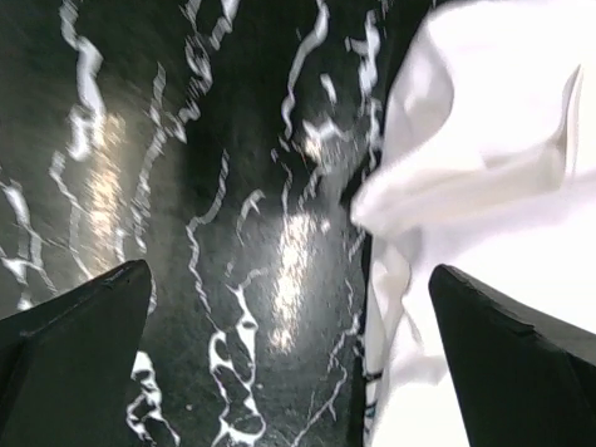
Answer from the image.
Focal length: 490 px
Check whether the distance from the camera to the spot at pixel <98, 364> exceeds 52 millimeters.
Yes.
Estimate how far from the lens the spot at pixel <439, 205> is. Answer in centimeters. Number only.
21.6
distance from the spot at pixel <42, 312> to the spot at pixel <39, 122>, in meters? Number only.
0.149
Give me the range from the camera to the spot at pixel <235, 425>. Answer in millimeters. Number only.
275
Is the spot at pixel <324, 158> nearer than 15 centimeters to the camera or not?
No.
